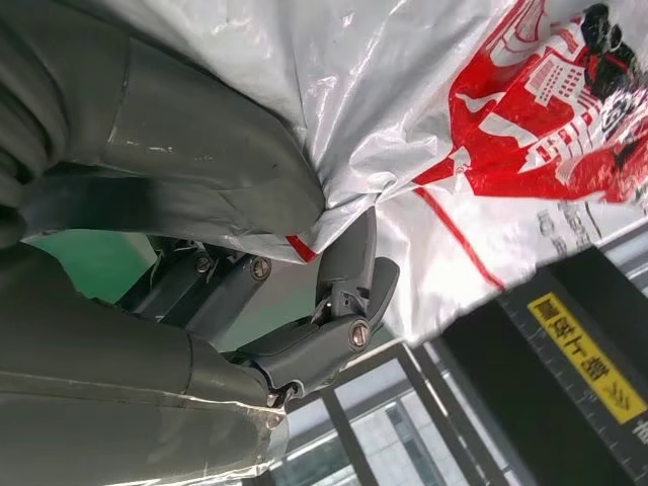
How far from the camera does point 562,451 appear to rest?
0.242 m

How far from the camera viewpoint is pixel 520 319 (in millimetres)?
287

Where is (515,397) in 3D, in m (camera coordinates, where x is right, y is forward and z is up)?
(0.117, 0.262, -0.094)

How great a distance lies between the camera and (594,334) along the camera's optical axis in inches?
10.81

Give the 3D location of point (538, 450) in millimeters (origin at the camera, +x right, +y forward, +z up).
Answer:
(123, 244, -119)

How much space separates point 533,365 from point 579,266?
0.271 feet

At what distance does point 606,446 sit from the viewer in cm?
24.0

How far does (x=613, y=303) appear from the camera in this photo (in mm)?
284

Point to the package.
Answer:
(469, 122)

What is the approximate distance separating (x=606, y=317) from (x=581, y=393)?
5.6cm

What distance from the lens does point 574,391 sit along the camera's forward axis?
0.847ft

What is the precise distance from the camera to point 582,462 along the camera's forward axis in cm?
23.8

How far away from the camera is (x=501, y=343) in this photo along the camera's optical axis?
0.281 metres
